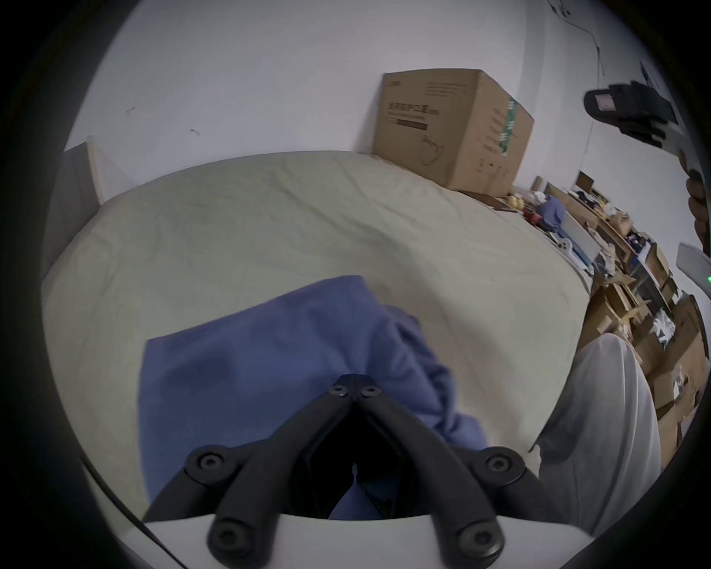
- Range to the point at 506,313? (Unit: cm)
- Close to 24.5 cm.
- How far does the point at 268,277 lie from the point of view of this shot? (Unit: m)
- The camera is 0.231 m from the point at 268,277.
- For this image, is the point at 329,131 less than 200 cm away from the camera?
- yes
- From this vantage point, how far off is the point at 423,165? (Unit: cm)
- It's 76.1 cm away.
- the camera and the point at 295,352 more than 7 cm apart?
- yes
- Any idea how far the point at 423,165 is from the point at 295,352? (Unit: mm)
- Roughly 887 mm.
